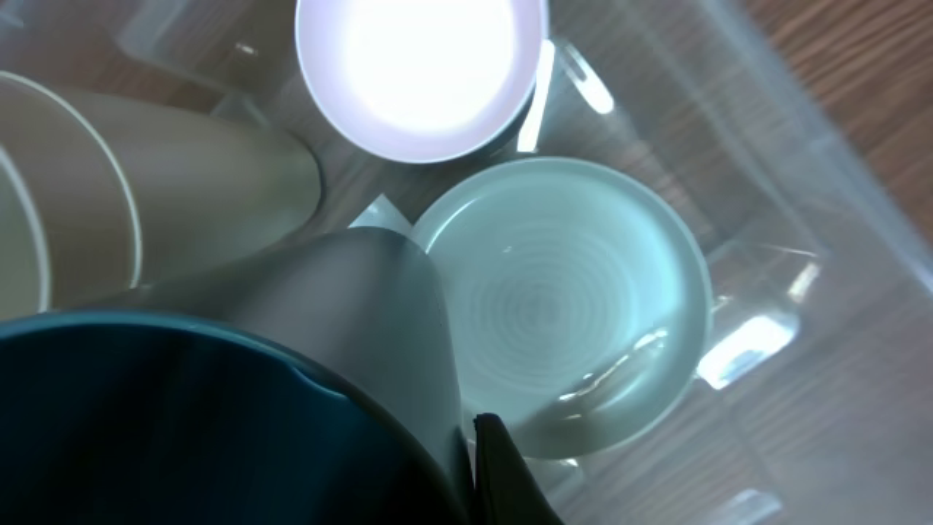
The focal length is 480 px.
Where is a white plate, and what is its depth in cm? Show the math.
Pixel: (561, 248)
Endpoints: (534, 159), (612, 445)
Size in the image = sqrt((612 - 534)**2 + (445 - 159)**2) = 296 px
Real size ~ 18.5 cm
Distance = focal length * real size / size in the image = 480 * 18.5 / 296 = 30.0 cm
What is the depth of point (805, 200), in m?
0.283
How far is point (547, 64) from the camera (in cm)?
28.4
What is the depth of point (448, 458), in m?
0.072
